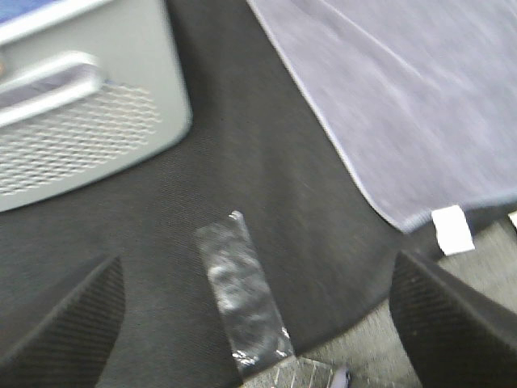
The gap between the jaw tips and the white sewn label at column 453, row 232 is about 29 cm.
